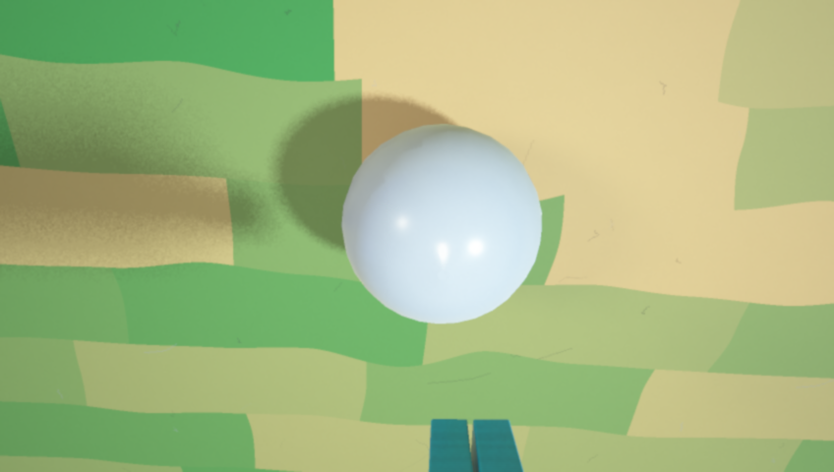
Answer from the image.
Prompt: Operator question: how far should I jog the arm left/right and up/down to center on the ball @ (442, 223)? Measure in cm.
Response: 0.4 left and 2.7 up

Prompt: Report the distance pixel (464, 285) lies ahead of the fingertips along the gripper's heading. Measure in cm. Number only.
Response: 4.1

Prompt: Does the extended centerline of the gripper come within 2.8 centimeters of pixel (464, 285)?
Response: Yes.

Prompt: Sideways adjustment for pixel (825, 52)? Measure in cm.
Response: 11.1 right

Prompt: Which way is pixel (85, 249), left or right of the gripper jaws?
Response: left

